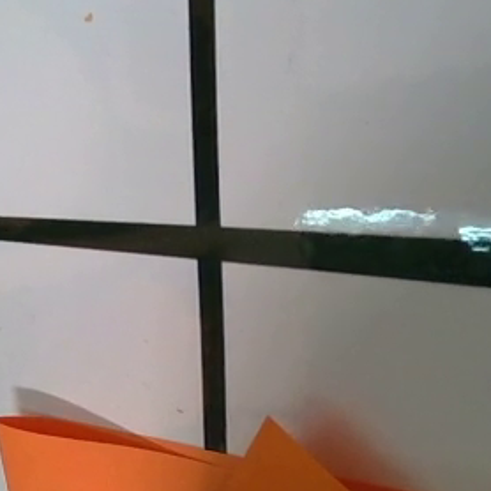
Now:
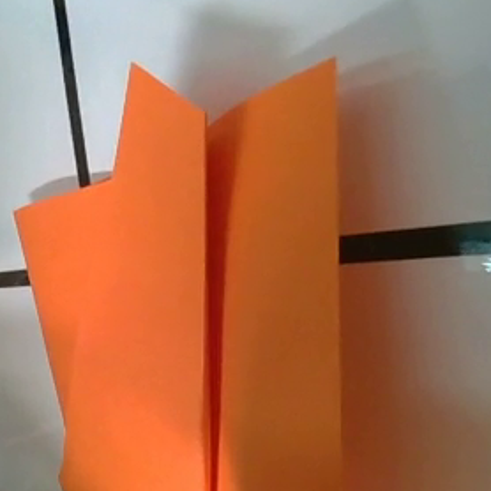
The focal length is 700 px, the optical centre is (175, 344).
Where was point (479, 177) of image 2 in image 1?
out of view
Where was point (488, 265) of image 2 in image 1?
out of view
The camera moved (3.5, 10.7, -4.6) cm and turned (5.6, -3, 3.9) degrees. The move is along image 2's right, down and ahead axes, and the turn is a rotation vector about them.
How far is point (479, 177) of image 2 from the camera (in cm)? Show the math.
Same point in image 1: out of view, so can't triangulate
Depth: about 8.3 cm
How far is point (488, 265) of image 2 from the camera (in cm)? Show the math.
Same point in image 1: out of view, so can't triangulate
Depth: about 8.4 cm
